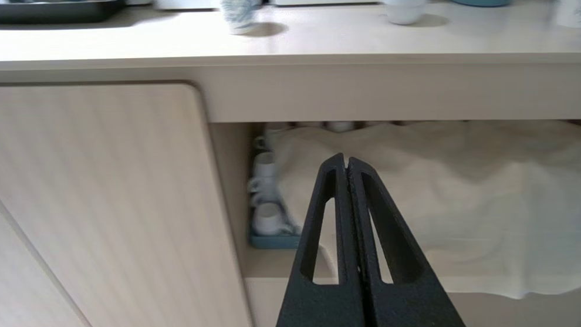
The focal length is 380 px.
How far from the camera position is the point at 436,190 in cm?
77.3

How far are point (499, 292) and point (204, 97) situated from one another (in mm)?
716

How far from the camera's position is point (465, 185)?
76.2 centimetres

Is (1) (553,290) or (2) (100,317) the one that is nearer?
(1) (553,290)

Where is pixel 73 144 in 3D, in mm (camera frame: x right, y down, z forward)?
(-341, -30, 626)

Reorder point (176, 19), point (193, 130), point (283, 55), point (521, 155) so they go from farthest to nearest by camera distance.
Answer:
point (521, 155) → point (176, 19) → point (193, 130) → point (283, 55)

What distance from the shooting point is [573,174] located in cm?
76.4

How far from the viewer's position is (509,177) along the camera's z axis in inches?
29.54

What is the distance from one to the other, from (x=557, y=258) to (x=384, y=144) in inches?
17.55

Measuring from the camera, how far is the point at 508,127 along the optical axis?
0.858 metres

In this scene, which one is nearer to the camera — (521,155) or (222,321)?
(521,155)

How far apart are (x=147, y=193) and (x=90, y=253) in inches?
9.10

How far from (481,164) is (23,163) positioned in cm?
84.8

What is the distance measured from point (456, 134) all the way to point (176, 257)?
26.23 inches

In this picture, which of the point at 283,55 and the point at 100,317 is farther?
the point at 100,317

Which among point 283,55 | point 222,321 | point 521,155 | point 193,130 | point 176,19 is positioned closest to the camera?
point 283,55

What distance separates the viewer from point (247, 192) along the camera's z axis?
2.920 feet

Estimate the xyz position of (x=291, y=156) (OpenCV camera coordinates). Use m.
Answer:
(0.006, -0.016, 0.852)

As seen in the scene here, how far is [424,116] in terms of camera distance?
1.872 feet

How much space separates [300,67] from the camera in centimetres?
53.7

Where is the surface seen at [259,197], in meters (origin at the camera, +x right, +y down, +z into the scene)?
(-0.070, 0.080, 0.906)

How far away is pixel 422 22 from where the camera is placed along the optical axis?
2.029 ft

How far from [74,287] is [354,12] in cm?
82.2
